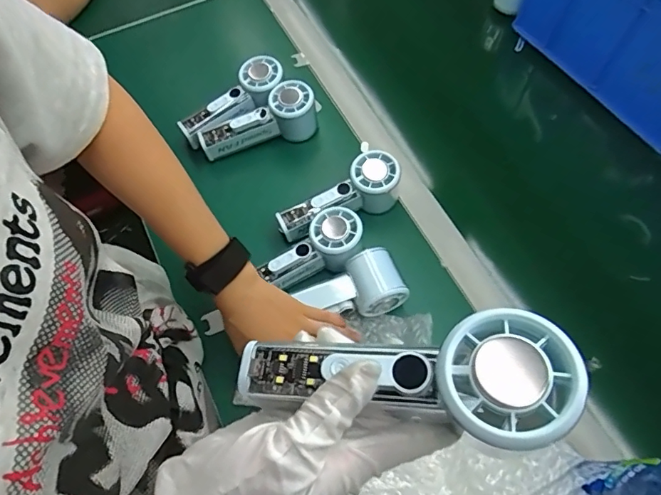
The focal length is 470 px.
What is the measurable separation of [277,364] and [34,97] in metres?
0.219

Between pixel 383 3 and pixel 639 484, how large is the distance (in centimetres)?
109.2

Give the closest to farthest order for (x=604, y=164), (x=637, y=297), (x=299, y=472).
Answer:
1. (x=299, y=472)
2. (x=637, y=297)
3. (x=604, y=164)

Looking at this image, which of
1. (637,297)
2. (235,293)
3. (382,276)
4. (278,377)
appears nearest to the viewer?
(278,377)

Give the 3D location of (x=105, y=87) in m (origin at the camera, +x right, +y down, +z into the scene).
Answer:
(-0.172, -0.122, 0.361)

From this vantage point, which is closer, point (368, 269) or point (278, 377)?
point (278, 377)

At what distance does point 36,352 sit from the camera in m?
0.202

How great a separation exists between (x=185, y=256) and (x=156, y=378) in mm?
109

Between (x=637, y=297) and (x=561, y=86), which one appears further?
(x=561, y=86)

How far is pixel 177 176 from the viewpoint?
41.3cm

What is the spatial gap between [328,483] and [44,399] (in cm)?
12.4

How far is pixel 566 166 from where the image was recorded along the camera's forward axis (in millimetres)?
735

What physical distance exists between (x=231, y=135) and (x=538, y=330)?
0.491 m

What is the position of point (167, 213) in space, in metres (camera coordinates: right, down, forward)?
(-0.139, -0.029, 0.405)

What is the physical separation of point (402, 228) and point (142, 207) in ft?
1.011

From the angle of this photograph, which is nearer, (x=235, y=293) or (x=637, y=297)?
(x=235, y=293)

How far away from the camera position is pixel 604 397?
0.639m

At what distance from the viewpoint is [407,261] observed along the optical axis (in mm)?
587

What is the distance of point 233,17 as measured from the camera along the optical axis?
95.9 centimetres

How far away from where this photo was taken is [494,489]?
37.6cm

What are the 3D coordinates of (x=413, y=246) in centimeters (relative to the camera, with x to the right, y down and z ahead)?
(10.2, -0.1, 58.0)

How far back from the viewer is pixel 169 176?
1.337ft

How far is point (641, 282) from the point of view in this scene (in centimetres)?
56.1
